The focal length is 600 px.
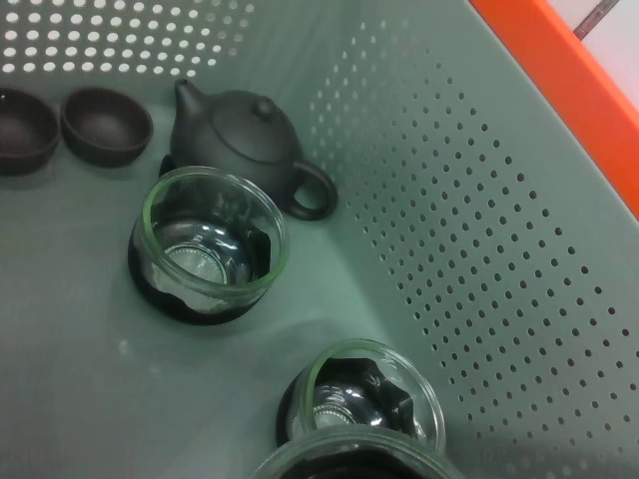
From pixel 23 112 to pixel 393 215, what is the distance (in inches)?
8.18

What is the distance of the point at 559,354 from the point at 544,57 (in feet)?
0.434

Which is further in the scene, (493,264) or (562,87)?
(493,264)

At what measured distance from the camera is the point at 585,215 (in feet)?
0.849

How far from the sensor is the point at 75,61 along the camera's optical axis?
13.08 inches

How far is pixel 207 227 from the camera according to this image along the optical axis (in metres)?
0.336

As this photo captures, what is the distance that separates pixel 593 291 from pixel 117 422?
216mm

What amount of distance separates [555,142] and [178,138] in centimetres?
20.2

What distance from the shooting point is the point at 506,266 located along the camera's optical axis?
293 mm

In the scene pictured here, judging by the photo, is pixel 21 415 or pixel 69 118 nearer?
pixel 21 415

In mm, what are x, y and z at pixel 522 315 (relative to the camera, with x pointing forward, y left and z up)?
(290, -94, -35)

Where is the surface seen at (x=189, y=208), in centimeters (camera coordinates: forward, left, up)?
(32.6, 7.3, 1.9)

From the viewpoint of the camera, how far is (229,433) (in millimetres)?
290

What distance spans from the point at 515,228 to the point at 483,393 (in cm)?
9.1

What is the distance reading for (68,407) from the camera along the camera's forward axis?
0.265m

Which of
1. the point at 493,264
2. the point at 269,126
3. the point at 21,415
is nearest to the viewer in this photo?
the point at 21,415

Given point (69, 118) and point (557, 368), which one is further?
point (69, 118)

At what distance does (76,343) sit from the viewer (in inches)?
11.11

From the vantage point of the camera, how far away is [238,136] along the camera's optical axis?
338 mm

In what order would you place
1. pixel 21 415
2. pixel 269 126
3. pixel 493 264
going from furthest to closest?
pixel 269 126
pixel 493 264
pixel 21 415

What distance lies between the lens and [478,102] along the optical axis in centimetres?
28.9

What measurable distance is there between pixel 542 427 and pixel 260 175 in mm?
195

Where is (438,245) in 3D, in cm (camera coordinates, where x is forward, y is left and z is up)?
(32.4, -6.1, -0.1)
